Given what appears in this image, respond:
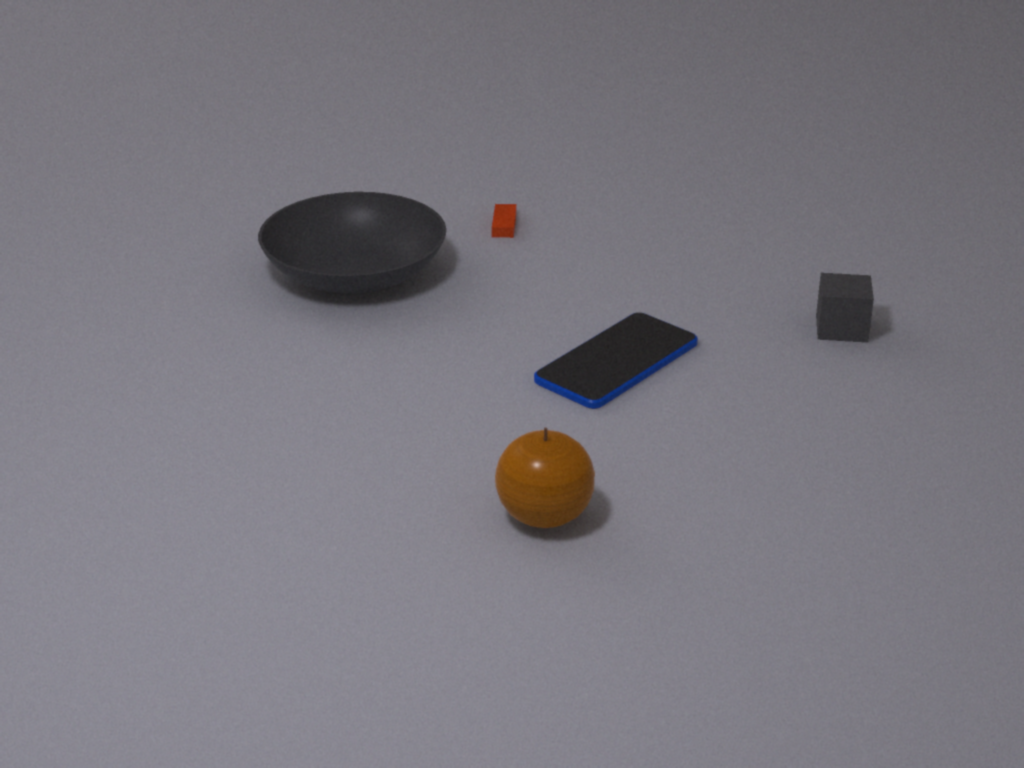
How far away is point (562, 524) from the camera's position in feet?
3.87

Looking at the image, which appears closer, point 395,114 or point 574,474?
point 574,474

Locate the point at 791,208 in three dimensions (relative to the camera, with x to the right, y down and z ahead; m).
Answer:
(0.273, -0.172, 1.636)

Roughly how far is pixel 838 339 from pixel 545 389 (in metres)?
0.26

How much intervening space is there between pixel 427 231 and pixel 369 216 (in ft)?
0.22

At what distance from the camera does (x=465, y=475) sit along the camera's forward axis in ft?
4.09

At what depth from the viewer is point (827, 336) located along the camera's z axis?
55.73 inches

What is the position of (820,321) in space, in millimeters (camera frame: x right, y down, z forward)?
(260, -53, 1409)

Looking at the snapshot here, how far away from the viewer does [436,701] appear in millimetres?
1039

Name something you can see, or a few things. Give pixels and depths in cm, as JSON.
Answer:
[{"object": "block", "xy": [504, 220], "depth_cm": 158.9}, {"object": "cube", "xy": [844, 307], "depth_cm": 139.9}]

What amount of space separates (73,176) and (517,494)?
2.492 ft

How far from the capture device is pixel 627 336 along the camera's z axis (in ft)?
4.62

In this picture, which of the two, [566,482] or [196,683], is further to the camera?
[566,482]

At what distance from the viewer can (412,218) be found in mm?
1554

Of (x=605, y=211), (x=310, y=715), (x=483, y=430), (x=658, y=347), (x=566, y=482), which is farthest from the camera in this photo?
(x=605, y=211)

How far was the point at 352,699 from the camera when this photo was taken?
1041 millimetres

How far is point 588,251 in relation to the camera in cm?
155.8

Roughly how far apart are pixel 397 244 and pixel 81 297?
28.9 centimetres
